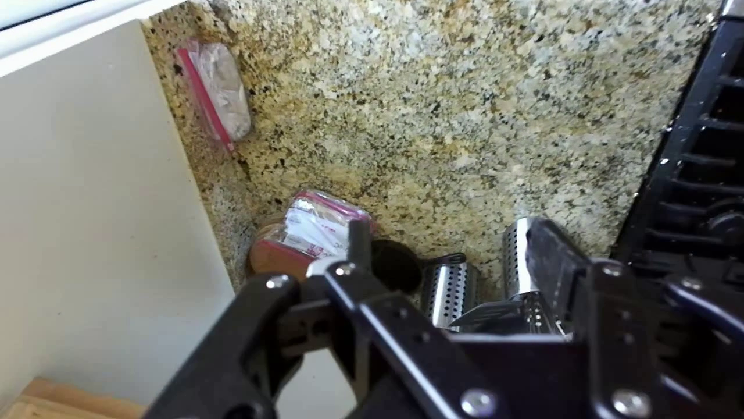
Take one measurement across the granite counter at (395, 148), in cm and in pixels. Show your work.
Actual size ≈ 75.9 cm
Edge pixels: (185, 148), (655, 148)
Size in the image = 655 − 185 = 470 px
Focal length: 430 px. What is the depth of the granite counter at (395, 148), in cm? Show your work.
Depth = focal length × actual size ÷ size in the image = 430 × 75.9 ÷ 470 = 69.4 cm
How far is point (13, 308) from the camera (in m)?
0.493
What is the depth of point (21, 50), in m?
0.499
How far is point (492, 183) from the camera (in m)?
0.754
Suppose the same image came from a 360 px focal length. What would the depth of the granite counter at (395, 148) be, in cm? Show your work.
Depth = focal length × actual size ÷ size in the image = 360 × 75.9 ÷ 470 = 58.1 cm
